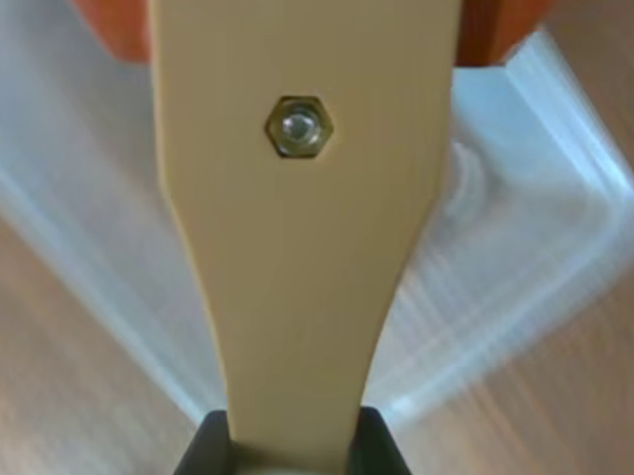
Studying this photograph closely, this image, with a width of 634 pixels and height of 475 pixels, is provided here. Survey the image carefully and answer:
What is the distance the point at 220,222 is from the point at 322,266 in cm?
1.2

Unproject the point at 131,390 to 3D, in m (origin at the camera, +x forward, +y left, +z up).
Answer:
(0.328, 0.110, -0.090)

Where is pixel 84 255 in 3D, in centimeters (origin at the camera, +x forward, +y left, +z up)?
(31.3, 13.2, -1.0)

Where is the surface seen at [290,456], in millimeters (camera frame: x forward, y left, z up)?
(73, 3, -28)

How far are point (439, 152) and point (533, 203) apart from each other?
275 millimetres

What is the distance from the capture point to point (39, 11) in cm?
29.0

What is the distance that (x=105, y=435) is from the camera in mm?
333

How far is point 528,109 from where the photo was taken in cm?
30.6

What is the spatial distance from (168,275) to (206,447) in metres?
0.26

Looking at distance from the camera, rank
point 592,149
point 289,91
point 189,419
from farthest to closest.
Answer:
1. point 189,419
2. point 592,149
3. point 289,91

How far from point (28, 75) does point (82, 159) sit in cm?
5.3

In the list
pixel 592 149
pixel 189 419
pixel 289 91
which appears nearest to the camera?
pixel 289 91

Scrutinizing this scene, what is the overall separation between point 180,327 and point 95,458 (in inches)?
3.96

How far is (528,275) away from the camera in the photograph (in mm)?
322

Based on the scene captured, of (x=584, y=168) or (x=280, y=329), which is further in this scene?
(x=584, y=168)

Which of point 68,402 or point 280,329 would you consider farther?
point 68,402

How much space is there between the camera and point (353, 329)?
6.8 cm

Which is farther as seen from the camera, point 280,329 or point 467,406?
point 467,406

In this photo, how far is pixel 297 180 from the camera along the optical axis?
61 mm

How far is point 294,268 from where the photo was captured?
65 mm

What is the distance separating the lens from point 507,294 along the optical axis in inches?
12.72

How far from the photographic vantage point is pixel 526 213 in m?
0.32
